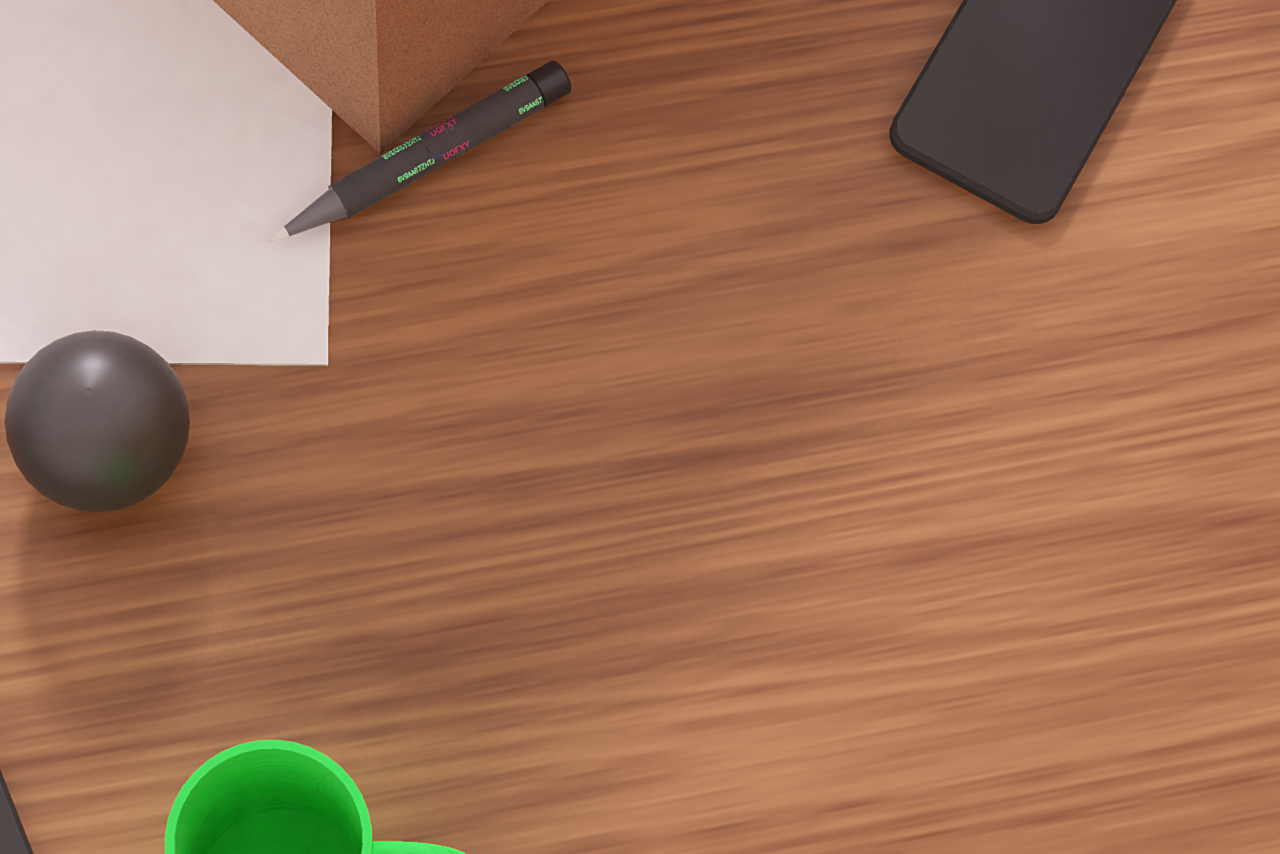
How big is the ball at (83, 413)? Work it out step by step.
True size ≈ 6.5 cm
Opposite edges: (17, 377), (176, 465)
Size in pixels = sqrt((176 - 17)^2 + (465 - 377)^2) = 182 px
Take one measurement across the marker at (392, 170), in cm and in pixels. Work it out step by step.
True size ≈ 13.4 cm
Opposite edges: (268, 241), (566, 73)
Size in pixels = sqrt((566 - 268)^2 + (241 - 73)^2) = 342 px
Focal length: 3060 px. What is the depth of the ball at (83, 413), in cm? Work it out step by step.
Distance from the camera = focal length * true size / size in pixels = 3060 * 6.5 / 182 = 109.3 cm
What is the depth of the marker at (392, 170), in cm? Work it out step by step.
Distance from the camera = focal length * true size / size in pixels = 3060 * 13.4 / 342 = 119.9 cm
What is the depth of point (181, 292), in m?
1.172
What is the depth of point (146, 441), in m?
1.097
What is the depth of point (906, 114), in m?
1.209
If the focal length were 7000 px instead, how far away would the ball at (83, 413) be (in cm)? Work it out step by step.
Distance from the camera = focal length * true size / size in pixels = 7000 * 6.5 / 182 = 250.0 cm
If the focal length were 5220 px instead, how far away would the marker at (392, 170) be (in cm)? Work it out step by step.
Distance from the camera = focal length * true size / size in pixels = 5220 * 13.4 / 342 = 204.5 cm
